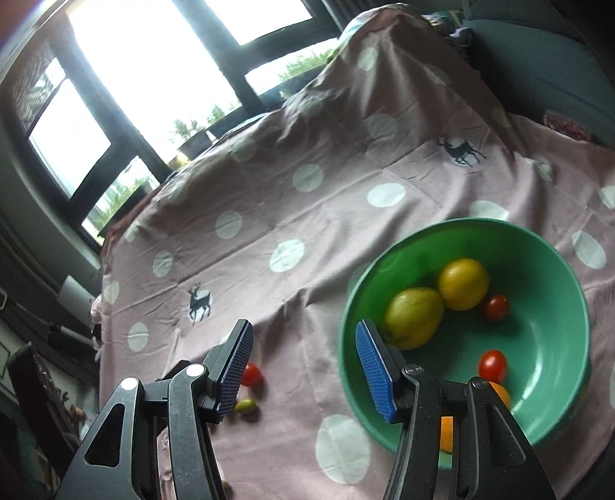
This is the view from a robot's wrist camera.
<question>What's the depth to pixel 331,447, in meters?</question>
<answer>0.161 m</answer>
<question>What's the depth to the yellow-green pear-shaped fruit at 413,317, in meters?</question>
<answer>0.180 m</answer>
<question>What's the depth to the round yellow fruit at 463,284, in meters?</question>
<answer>0.177 m</answer>
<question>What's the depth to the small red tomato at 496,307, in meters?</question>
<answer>0.166 m</answer>
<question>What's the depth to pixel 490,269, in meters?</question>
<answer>0.182 m</answer>
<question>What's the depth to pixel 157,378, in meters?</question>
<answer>0.353 m</answer>
